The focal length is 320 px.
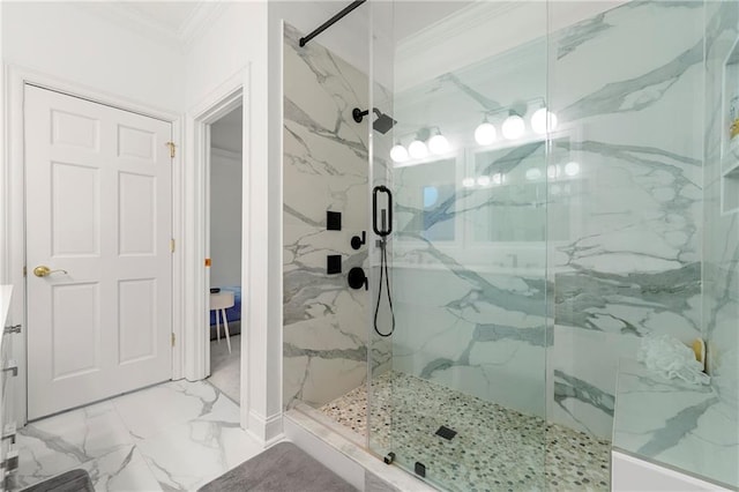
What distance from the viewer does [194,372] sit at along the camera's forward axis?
8.06 feet

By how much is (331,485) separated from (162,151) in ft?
8.13

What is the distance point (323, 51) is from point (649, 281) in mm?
2309

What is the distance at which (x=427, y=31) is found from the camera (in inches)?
90.3

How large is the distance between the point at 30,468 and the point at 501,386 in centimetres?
246

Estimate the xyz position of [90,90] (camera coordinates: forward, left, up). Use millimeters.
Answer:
(2104, 1842, 1026)

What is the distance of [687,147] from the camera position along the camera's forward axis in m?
1.54

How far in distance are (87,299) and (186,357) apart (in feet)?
2.52

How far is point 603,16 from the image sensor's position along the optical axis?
68.2 inches

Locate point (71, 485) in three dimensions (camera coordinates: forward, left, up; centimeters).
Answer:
(121, 114, -91)

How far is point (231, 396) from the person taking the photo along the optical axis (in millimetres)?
2236

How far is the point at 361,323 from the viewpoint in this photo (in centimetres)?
236

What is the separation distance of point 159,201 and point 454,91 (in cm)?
227

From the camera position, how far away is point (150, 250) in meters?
2.38

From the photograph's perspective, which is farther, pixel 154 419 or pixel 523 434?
pixel 154 419

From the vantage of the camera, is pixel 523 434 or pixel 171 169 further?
pixel 171 169

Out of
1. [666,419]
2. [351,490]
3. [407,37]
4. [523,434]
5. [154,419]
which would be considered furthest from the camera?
[407,37]

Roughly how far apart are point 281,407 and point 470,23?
2.72 meters

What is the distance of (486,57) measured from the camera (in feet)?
6.72

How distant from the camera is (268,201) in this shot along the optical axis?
5.88 ft

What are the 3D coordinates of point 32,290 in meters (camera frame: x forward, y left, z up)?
(1.94, 2.05, -0.27)

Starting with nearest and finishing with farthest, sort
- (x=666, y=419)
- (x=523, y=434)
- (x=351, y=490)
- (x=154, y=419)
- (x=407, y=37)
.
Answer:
(x=666, y=419) → (x=351, y=490) → (x=523, y=434) → (x=154, y=419) → (x=407, y=37)

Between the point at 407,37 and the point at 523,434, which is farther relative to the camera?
the point at 407,37
